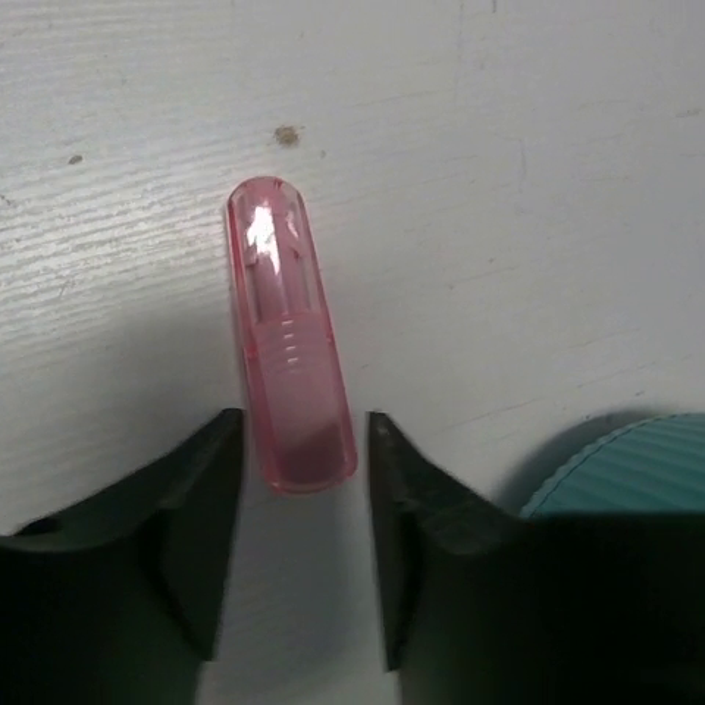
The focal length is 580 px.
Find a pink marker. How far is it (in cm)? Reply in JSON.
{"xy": [300, 417], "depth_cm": 15.7}
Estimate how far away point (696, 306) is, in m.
0.206
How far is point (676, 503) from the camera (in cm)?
13.1
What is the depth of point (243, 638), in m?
0.169
